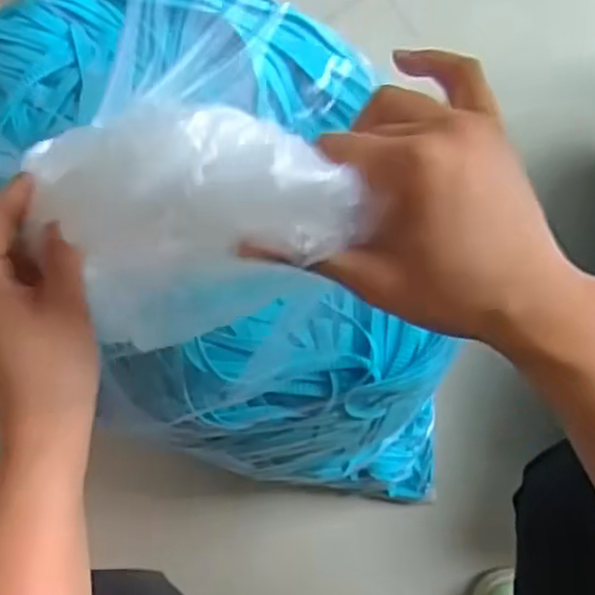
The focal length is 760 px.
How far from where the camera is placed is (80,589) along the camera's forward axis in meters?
0.37

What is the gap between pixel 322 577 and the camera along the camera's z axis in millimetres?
791

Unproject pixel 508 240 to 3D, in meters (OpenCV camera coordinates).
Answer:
(0.079, -0.021, 0.286)

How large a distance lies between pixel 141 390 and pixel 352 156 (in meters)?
0.36

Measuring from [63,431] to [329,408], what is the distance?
0.930ft

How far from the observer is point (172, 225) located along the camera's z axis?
0.30 meters

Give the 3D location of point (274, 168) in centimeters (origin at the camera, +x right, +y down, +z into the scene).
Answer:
(-0.8, -4.6, 27.0)

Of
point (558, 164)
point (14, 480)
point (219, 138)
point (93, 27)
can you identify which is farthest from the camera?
point (558, 164)

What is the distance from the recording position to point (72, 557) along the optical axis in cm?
36.3

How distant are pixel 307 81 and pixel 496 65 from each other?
284 millimetres

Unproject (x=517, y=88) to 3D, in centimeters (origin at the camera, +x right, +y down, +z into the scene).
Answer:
(23.0, -21.9, 79.6)

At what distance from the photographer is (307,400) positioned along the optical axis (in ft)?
1.99

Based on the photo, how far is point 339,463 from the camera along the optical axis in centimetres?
67.8

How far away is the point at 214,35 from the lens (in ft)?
1.91

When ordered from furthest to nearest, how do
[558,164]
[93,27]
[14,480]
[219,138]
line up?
[558,164]
[93,27]
[14,480]
[219,138]

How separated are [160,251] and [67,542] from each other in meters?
0.15

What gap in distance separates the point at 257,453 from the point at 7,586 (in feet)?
1.07

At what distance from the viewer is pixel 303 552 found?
79.9 cm

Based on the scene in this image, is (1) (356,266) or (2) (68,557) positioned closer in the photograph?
(1) (356,266)

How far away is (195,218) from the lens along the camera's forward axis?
291 millimetres

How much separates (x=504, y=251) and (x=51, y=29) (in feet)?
1.56

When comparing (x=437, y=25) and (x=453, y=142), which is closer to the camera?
(x=453, y=142)
